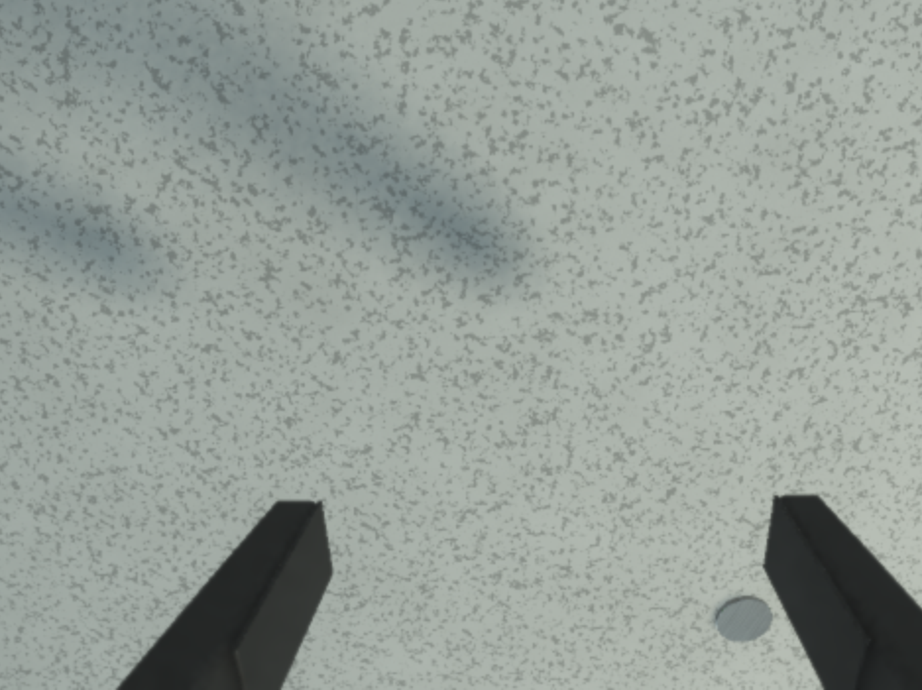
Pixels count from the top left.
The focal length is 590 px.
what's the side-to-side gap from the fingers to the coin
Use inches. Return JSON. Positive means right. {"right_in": 2.9}
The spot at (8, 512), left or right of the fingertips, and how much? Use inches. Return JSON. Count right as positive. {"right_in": -7.1}
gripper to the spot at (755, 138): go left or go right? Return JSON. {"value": "right"}
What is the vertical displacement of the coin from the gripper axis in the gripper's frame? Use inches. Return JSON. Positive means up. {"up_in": -4.0}
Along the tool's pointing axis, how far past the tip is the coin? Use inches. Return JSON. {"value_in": 3.1}
